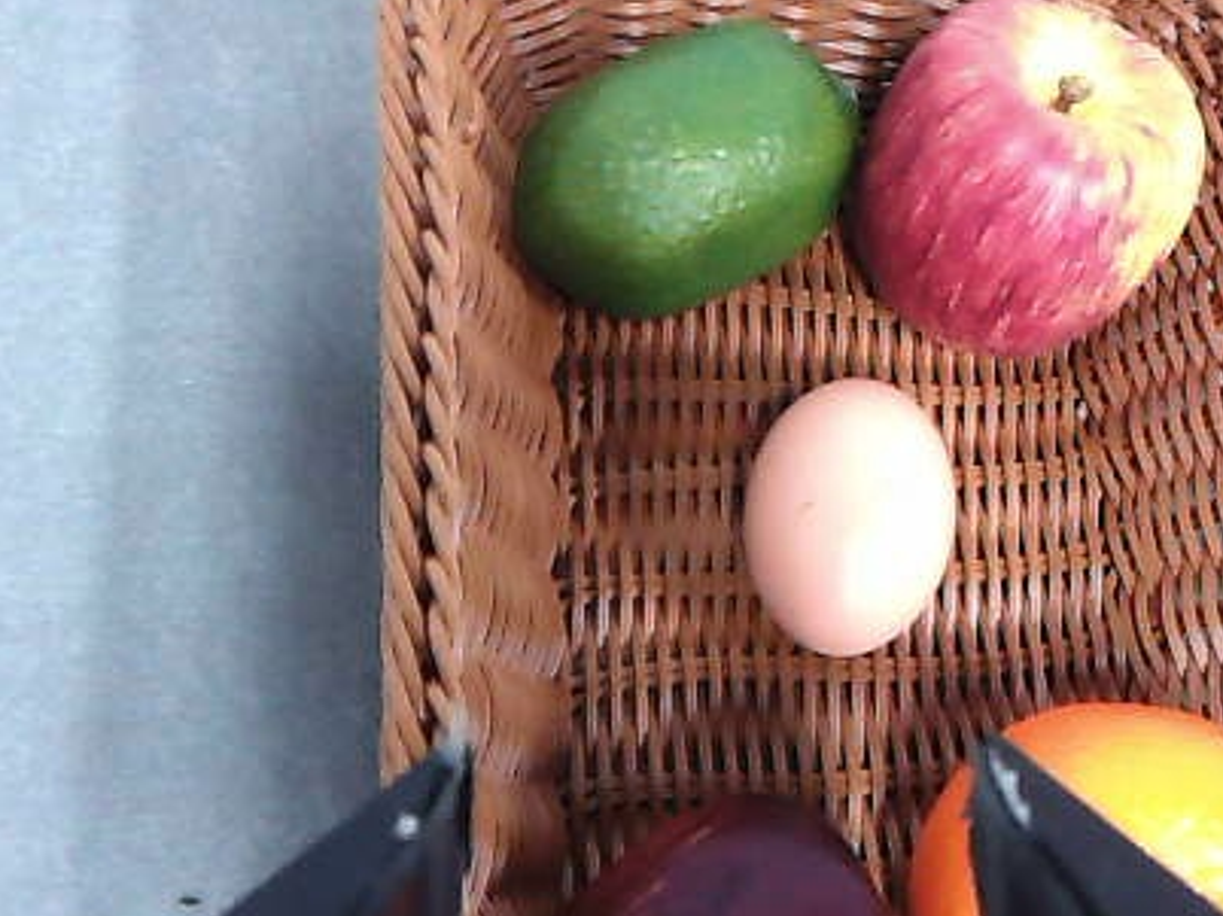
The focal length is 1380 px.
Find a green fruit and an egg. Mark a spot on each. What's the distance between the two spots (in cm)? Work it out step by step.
Green fruit: pixel (682, 165), depth ≈ 27.8 cm
Egg: pixel (850, 515), depth ≈ 27.2 cm
Difference across the image ≈ 7.8 cm
Depth difference = 27.8 − 27.2 = 0.6 cm
Distance = √(difference across the image² + depth difference²) = √(7.8² + 0.6²) = 7.8 cm
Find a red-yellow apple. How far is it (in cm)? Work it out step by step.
Pixel: (1026, 171)
Edges: (923, 329), (1124, 28)
Apparent size = √((1124 − 923)² + (329 − 28)²) = 362 px
Actual size ≈ 7.7 cm
Depth = focal length × actual size / apparent size = 1380 × 7.7 / 362 = 29.4 cm
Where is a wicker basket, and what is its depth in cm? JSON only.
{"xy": [439, 330], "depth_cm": 25.2}
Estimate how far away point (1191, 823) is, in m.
0.241
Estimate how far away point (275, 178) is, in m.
0.329
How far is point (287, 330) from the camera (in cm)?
31.5
